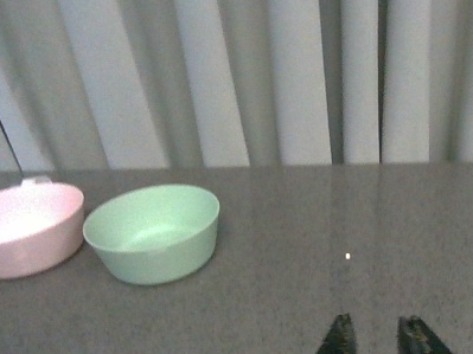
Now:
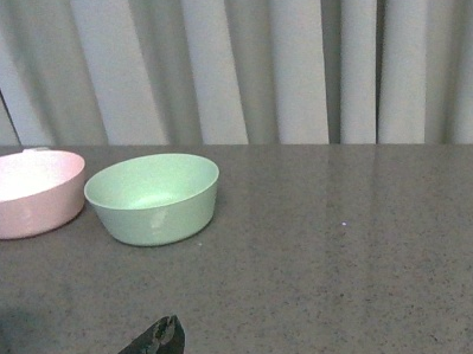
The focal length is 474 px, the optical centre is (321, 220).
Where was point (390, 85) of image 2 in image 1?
[393, 105]
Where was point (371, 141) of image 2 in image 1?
[375, 160]
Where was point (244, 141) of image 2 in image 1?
[246, 162]
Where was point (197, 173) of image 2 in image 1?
[197, 207]
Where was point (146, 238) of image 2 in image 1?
[147, 277]
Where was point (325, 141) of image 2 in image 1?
[328, 161]
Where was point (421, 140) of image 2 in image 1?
[426, 158]
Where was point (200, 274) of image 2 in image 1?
[202, 316]
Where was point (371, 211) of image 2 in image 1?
[376, 240]
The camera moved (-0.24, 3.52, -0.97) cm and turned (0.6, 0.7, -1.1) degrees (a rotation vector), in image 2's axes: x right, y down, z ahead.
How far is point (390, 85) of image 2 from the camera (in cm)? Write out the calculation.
Match in image 1: (393, 105)
Lens distortion: small
Corrected for the turn = (393, 105) rotated by (-0.6, -0.7, 1.1) degrees = (389, 112)
Parallax in y = 112 - 85 = 27 px
Pixels from centre = 112 - 220 = -108 px
Depth = (focal length * move down - pixels from centre * move ahead) / parallax = (474 * 3.52 - (-108) * (-0.97)) / 27 = (1668.48 - 104.76) / 27 = 1563.72 / 27 = 57.9 cm
